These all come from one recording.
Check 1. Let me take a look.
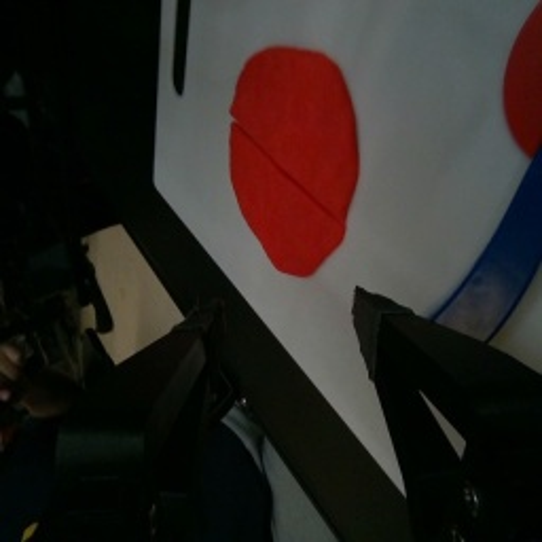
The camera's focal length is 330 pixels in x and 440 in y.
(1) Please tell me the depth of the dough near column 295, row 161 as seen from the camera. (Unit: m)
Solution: About 0.252 metres from the camera.
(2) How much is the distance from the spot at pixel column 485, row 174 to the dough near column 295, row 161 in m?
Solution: Straight line: 0.127 metres.
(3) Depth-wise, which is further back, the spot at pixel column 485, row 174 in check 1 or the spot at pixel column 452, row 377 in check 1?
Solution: Farther: the spot at pixel column 485, row 174 in check 1
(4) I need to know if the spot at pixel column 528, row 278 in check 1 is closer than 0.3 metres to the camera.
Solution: yes
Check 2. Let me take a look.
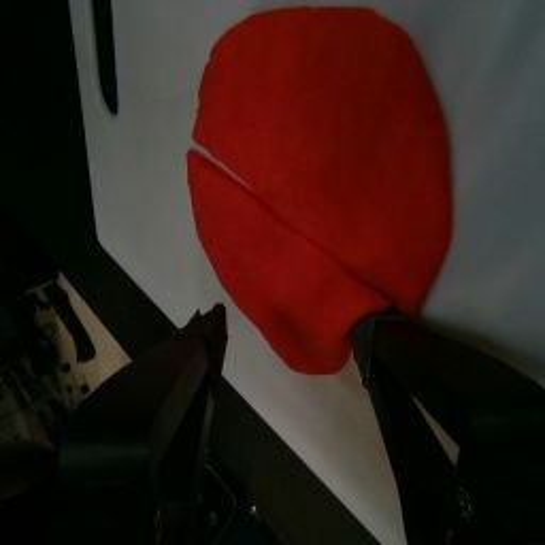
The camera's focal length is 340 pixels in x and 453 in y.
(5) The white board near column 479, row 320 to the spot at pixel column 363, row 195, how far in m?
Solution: I'd say 0.051 metres.
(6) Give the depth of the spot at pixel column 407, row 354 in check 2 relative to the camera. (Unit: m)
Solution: About 0.096 metres.
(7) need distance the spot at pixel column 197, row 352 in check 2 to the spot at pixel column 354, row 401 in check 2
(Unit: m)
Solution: Close to 0.089 metres.
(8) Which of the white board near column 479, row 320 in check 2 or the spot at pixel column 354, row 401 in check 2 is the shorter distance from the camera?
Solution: The white board near column 479, row 320 in check 2 sits closer.
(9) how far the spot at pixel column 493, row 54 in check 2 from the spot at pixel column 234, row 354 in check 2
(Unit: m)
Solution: Just about 0.170 metres.
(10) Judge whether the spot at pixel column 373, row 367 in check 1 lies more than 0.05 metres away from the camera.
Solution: yes
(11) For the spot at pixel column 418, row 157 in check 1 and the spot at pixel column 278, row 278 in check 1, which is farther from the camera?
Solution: The spot at pixel column 278, row 278 in check 1.
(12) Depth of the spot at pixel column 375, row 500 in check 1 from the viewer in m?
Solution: The camera is 0.275 metres from the spot at pixel column 375, row 500 in check 1.
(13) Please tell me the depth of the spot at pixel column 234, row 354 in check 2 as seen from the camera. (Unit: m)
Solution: Looks like 0.211 metres.
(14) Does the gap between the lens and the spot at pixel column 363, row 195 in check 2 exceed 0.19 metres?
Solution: no
